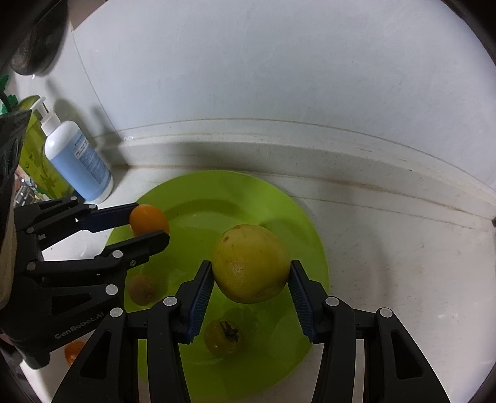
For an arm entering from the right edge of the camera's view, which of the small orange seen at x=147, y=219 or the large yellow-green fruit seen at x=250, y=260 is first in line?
The large yellow-green fruit.
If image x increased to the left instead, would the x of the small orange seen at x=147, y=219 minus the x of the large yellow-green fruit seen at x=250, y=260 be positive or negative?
Positive.
